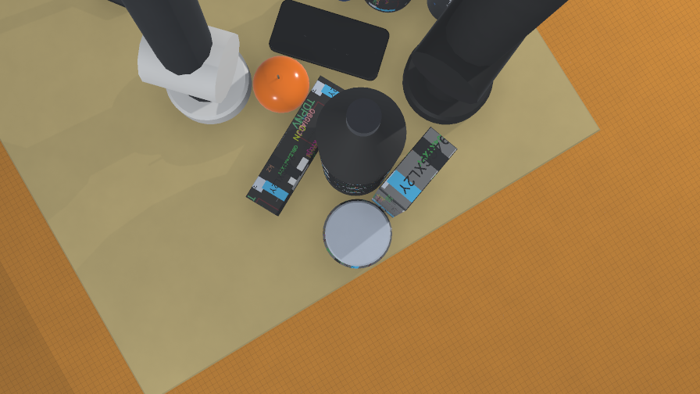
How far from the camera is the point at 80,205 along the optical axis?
0.846m

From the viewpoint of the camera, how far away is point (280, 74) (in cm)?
79.5

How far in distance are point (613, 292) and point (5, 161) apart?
143.1 centimetres

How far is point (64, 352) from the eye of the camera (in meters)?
1.459

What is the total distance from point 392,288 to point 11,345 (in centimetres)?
87.1

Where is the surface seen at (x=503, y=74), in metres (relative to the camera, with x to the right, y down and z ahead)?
(0.206, -0.164, 0.867)

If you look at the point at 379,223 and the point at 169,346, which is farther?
the point at 169,346

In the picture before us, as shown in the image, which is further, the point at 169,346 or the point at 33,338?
the point at 33,338

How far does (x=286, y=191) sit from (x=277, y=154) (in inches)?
1.88

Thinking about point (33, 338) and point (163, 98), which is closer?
point (163, 98)

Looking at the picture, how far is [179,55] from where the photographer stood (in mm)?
651

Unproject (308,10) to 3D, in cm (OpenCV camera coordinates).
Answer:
(-5.6, -24.8, 86.1)

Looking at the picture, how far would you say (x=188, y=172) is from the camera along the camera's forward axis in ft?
2.792

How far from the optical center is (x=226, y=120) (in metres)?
0.850

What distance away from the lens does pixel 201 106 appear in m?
0.823

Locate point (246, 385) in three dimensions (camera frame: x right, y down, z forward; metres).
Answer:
(-0.234, 0.426, 1.460)

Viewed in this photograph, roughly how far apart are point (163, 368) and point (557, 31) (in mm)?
1182

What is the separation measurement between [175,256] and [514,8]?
21.40 inches

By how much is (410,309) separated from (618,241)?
0.507 metres

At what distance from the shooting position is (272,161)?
0.815m

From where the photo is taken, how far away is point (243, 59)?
0.831m

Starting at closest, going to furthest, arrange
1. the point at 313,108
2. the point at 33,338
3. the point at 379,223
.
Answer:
the point at 379,223 → the point at 313,108 → the point at 33,338

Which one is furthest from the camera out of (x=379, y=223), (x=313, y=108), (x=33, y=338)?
(x=33, y=338)
